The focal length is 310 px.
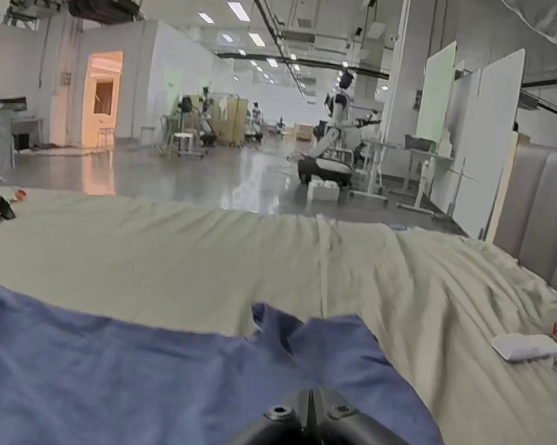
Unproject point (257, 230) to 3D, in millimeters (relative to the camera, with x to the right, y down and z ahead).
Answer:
(-50, 19, 754)

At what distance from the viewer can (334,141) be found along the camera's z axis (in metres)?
3.94

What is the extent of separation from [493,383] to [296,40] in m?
7.89

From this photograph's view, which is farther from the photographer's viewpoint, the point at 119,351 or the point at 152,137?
the point at 152,137

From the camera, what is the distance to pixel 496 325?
1.339 ft

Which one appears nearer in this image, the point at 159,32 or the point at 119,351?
the point at 119,351

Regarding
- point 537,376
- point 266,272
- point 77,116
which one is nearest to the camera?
point 537,376

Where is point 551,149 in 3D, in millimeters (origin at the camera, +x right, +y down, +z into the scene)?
(725, -224, 622)

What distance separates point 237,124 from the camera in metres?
6.62

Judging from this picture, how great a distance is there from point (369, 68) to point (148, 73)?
4.79 m

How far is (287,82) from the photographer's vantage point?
6.71 metres

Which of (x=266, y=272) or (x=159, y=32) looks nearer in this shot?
(x=266, y=272)

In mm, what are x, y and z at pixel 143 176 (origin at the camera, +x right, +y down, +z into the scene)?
(-1794, -637, 3958)

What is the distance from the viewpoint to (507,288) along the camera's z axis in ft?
1.72

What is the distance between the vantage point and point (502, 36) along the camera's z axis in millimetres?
4915

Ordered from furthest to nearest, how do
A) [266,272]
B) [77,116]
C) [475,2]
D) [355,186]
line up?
[77,116]
[475,2]
[355,186]
[266,272]

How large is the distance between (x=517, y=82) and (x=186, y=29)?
7244 mm

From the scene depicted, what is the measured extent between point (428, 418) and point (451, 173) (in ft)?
11.81

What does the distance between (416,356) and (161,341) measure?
315mm

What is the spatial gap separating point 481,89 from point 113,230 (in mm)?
3346

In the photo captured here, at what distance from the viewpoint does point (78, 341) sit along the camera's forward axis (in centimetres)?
31.4

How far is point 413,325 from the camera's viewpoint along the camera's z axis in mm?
411

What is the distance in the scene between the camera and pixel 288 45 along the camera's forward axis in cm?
680.9
